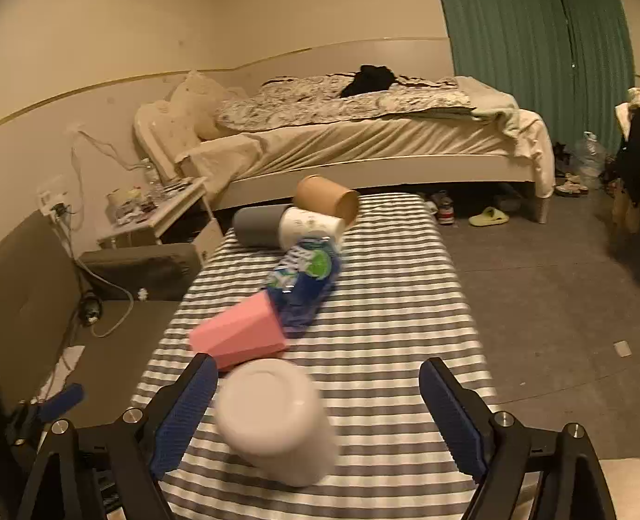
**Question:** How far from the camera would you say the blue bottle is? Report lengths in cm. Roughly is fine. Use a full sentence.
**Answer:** The camera is separated from the blue bottle by 30 cm.

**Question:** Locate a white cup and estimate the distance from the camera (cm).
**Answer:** (276,427), 13 cm

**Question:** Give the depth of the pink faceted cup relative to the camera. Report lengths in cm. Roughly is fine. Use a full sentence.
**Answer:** The photo places the pink faceted cup at a depth of 26 cm.

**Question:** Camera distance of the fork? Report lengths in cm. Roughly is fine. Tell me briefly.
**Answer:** I can't find the fork in this picture.

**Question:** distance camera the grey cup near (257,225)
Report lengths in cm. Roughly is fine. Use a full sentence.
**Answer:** The range from the camera to the grey cup near (257,225) is 45 cm.

